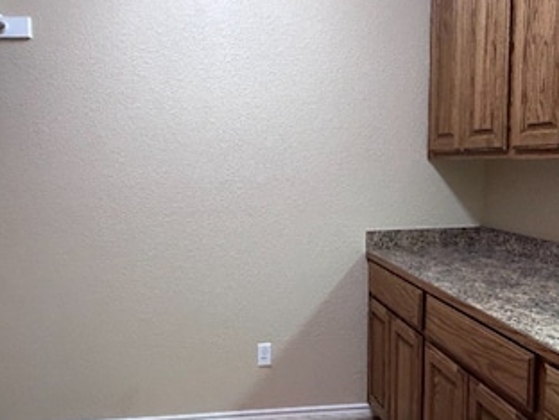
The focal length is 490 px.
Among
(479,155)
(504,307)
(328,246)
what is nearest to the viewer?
(504,307)

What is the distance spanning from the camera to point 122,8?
2.29 meters

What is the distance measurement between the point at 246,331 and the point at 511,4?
185 cm

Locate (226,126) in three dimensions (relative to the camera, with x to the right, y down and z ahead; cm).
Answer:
(-27, -42, 244)

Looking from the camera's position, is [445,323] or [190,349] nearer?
[445,323]

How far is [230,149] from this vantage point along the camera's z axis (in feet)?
8.06

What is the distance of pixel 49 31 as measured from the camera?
2234 mm

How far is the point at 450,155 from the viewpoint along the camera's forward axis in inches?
96.0

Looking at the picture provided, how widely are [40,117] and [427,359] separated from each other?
6.62ft

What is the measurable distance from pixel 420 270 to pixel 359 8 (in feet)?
4.36

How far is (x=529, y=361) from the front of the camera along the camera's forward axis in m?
1.38

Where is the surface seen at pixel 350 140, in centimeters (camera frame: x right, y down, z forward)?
(35, -36, 257)

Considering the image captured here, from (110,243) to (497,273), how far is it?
1.75 m

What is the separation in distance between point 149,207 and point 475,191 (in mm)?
1715

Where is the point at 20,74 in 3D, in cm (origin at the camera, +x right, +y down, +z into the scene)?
(-123, -64, 223)

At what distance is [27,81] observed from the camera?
7.33ft

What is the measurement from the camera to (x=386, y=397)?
2.43 meters

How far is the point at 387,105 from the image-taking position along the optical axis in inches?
102

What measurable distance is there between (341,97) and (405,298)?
104cm

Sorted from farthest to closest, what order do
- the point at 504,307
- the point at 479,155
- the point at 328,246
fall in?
the point at 328,246 > the point at 479,155 > the point at 504,307

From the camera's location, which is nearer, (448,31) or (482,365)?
(482,365)

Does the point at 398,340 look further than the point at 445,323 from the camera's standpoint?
Yes

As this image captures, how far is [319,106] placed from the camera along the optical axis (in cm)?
252
